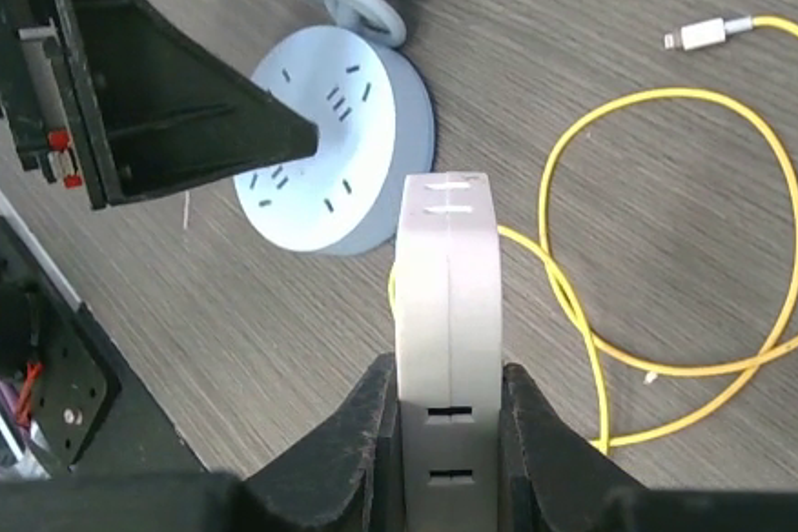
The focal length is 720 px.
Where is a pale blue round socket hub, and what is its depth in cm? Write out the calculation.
Position in the image: (332, 201)
Edges: (319, 251), (357, 34)
Apparent span = sqrt((357 - 319)**2 + (251 - 34)**2) = 220 px
True span ~ 9.3 cm
Distance = focal length * true span / apparent span = 720 * 9.3 / 220 = 30.4 cm
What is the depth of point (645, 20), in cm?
26.8
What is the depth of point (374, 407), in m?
0.111
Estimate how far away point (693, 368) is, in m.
0.249
